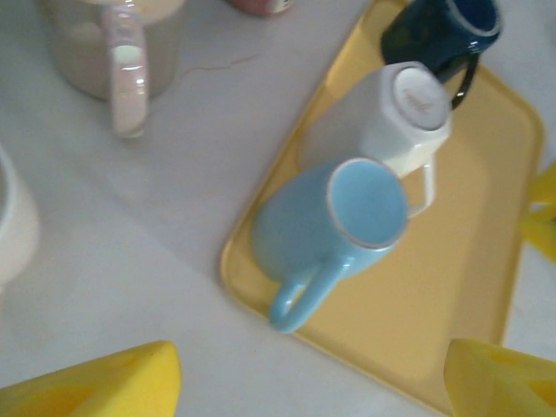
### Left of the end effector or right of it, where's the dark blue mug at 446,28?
Right.

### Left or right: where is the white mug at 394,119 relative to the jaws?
Right.

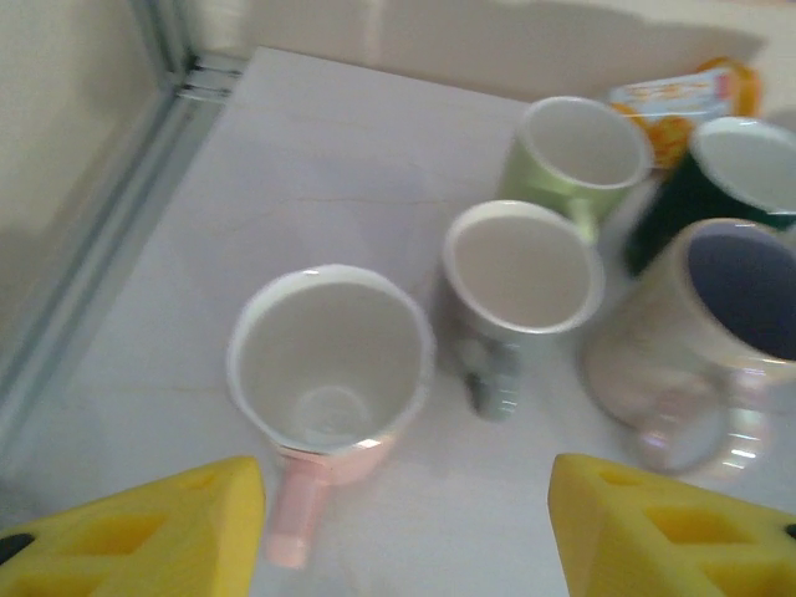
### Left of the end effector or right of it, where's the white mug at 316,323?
Left.

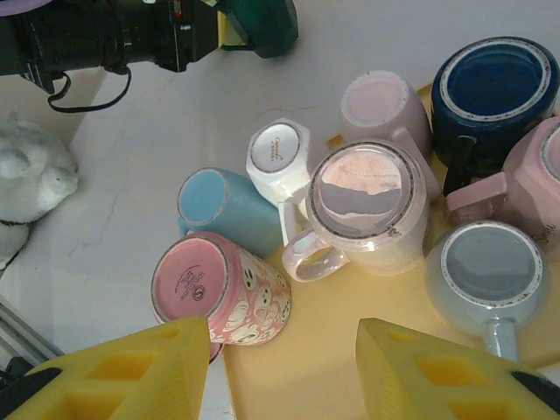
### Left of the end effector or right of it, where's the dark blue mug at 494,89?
Right.

